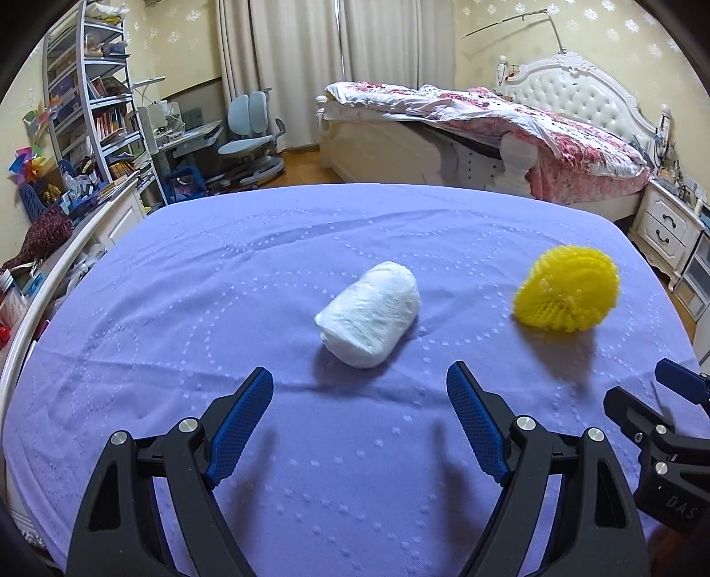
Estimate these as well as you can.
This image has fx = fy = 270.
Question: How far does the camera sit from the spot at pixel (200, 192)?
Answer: 153 cm

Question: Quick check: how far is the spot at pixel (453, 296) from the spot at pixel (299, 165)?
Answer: 242 cm

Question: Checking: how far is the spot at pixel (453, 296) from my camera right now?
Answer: 18 cm

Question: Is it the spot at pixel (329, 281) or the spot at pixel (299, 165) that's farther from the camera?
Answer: The spot at pixel (299, 165)

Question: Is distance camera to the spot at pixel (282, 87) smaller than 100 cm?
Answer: No

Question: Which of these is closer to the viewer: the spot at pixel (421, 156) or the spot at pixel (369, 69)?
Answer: The spot at pixel (421, 156)

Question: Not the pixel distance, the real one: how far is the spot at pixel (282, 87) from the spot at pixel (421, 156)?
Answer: 205 cm

